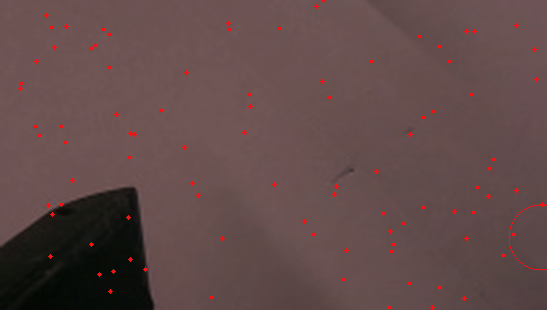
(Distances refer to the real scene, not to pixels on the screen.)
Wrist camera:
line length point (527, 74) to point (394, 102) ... 3.5 cm
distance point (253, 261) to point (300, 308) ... 1.6 cm
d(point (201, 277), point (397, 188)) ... 5.0 cm
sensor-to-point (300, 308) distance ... 12.6 cm
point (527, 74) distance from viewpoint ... 13.6 cm
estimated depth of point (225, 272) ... 13.3 cm
